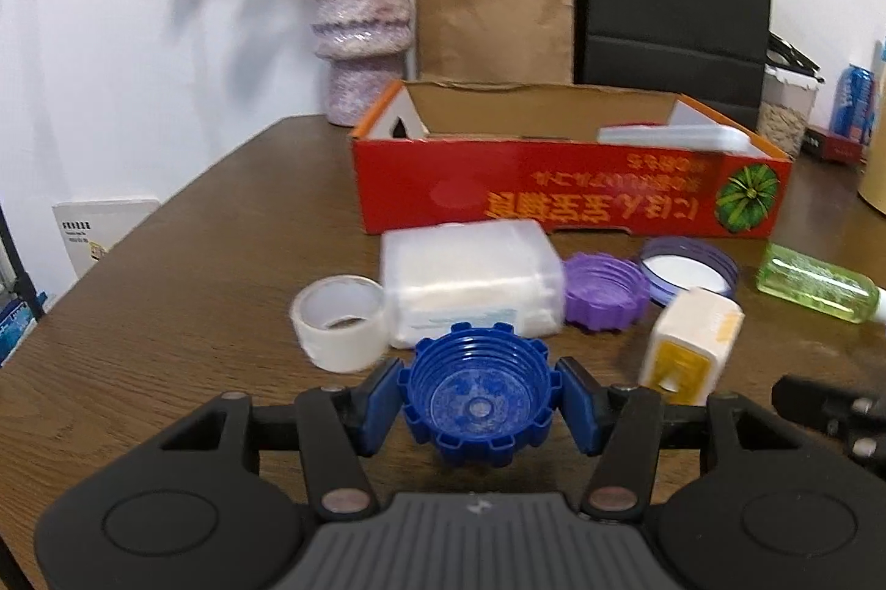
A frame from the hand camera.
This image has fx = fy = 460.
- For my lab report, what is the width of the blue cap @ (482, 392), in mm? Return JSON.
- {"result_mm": 48}
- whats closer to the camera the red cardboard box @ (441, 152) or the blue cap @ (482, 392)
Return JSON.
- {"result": "blue cap"}
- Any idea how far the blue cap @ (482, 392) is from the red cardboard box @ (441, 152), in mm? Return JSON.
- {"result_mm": 174}
